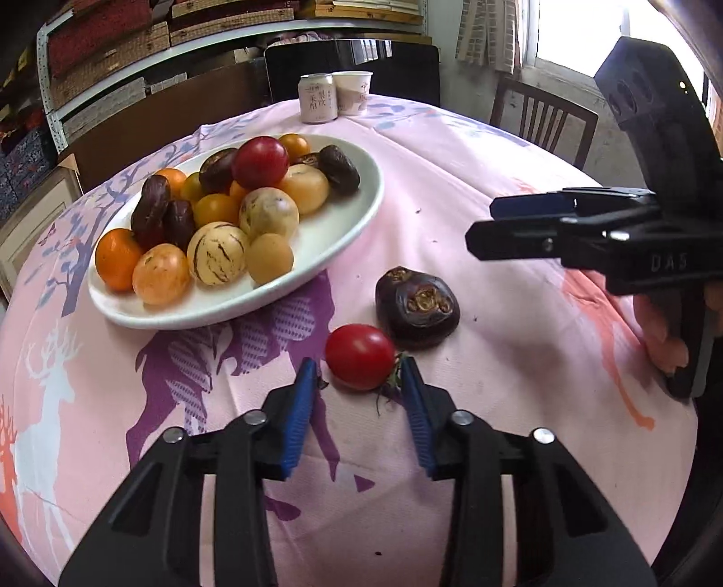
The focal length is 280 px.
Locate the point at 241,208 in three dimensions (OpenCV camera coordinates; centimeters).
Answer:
(-7.4, -5.7, 16.1)

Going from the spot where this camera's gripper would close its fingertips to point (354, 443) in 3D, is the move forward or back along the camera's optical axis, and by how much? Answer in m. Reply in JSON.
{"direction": "back", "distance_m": 0.020}

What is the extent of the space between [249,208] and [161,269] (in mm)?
66

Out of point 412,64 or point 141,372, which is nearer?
point 141,372

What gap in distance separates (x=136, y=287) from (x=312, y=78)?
41.7cm

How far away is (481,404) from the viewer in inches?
4.64

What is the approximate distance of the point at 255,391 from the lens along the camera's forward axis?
0.126 metres

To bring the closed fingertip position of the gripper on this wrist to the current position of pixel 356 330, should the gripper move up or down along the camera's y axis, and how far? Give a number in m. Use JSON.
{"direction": "up", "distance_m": 0.021}

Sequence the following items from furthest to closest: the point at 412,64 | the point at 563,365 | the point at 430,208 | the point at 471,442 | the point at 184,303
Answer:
the point at 412,64
the point at 430,208
the point at 184,303
the point at 563,365
the point at 471,442

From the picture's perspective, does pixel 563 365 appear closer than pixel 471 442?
No

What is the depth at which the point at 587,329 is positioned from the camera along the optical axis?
0.443ft

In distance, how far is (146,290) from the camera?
5.14 inches

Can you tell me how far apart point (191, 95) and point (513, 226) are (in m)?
1.206

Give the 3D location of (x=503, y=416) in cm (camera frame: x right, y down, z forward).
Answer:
(7.0, 5.8, 11.2)

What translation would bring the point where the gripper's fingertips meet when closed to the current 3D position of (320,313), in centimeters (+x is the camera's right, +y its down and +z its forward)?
(-2.1, -2.6, 2.6)

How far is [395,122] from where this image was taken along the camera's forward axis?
0.377m

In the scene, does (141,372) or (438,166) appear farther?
(438,166)

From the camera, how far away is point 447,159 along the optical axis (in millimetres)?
281

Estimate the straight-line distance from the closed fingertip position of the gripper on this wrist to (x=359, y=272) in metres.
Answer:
0.067

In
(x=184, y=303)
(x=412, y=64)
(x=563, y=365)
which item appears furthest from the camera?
(x=412, y=64)

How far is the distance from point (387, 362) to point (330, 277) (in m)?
0.076

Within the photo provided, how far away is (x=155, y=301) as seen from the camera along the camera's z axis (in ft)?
0.443

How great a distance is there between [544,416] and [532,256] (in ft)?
0.264

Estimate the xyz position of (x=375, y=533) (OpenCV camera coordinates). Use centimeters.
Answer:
(0.7, 9.6, 8.3)

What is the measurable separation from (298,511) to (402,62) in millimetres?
1588

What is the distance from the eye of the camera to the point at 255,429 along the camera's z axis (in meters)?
0.072

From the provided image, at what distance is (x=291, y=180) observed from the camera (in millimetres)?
181
